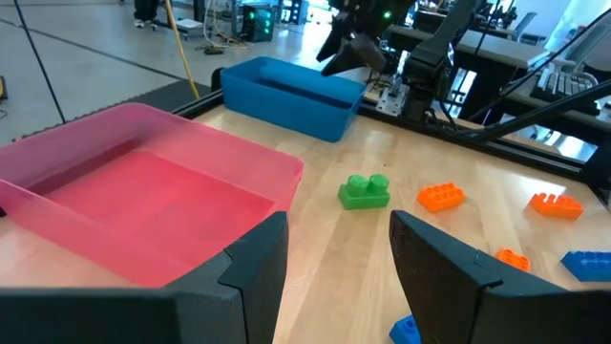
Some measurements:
<question>To approach the orange block at [440, 197] from its side facing away from the gripper, should you come in from the left or right, in the camera's view?</question>
<answer>Right</answer>
<question>Is a right pan the correct fix for the blue block at [586, 263] being off-centre?</question>
<answer>Yes</answer>
<question>In the camera's view, which direction should the gripper travel to reach the blue block at [586, 263], left or right?</question>
<answer>Right</answer>
